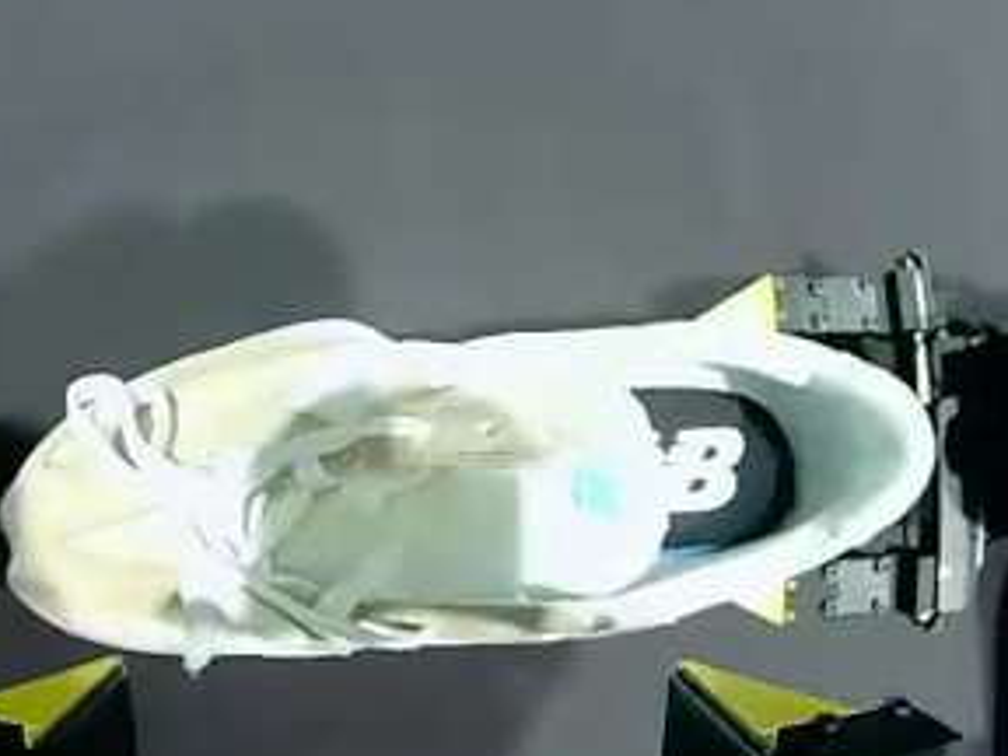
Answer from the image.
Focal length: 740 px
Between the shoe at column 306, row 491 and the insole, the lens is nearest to the shoe.
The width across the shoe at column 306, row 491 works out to 76 mm.
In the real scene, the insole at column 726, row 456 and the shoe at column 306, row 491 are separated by 142 mm, point to point.
